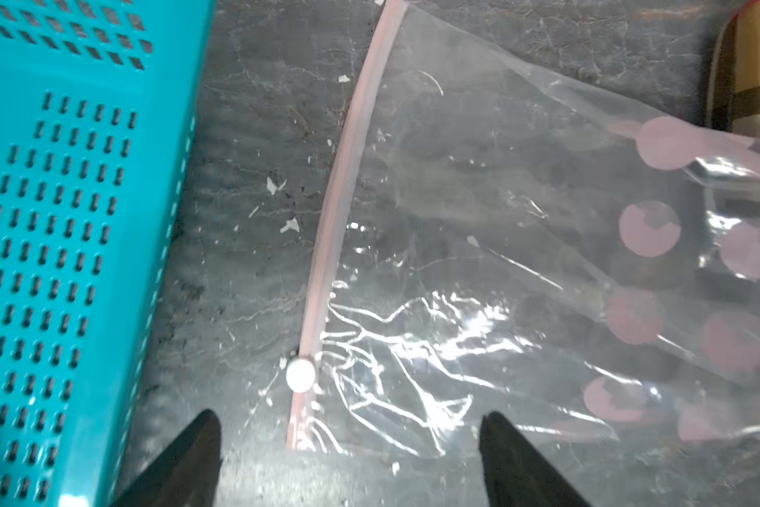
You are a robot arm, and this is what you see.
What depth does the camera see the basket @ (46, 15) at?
15.8 centimetres.
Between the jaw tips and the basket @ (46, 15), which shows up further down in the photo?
The jaw tips.
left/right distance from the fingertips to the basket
14.1 centimetres left.
